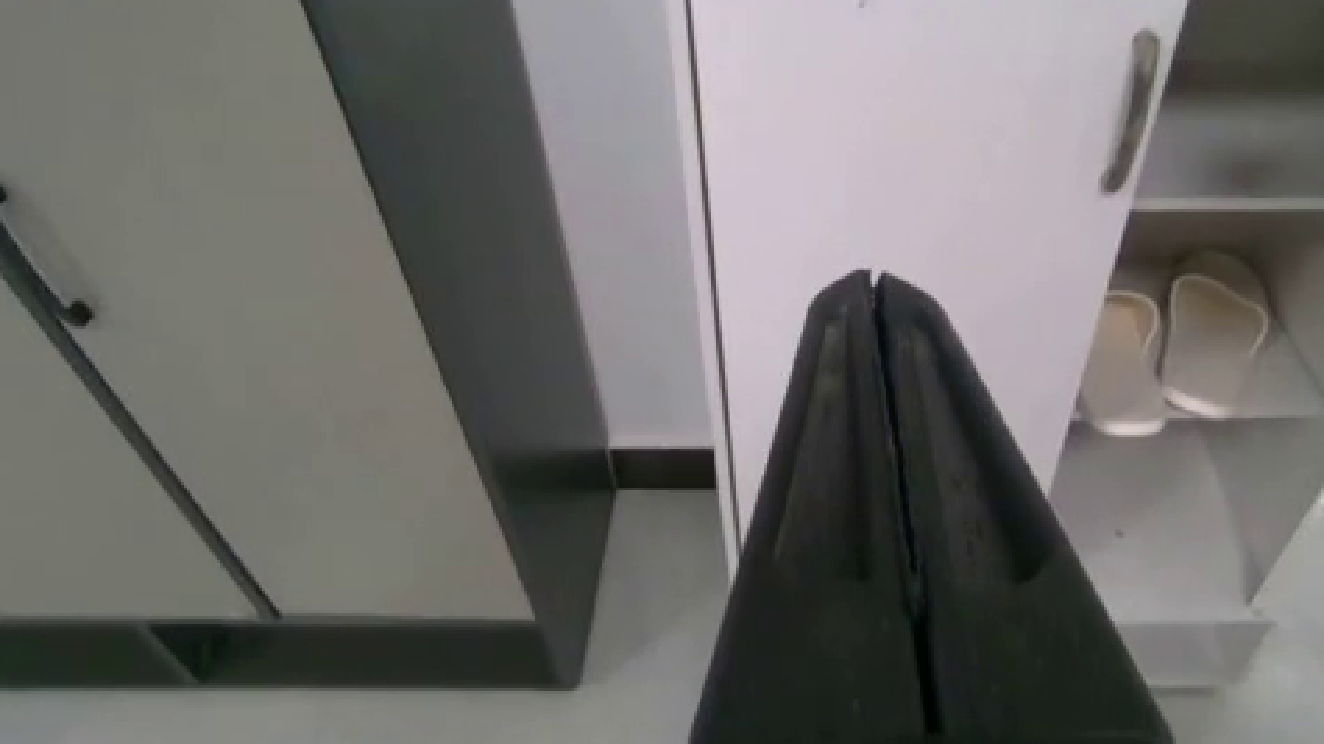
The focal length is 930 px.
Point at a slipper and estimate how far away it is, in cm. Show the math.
Position in the image: (1222, 321)
Opposite edges: (1169, 330), (1266, 339)
Apparent size = √((1266 − 1169)² + (339 − 330)²) = 97 px
Actual size ≈ 7.9 cm
Distance from the camera = focal length × actual size ÷ apparent size = 930 × 7.9 ÷ 97 = 75.7 cm
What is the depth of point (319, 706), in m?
0.930
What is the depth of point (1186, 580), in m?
0.864
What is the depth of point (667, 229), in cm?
86.4
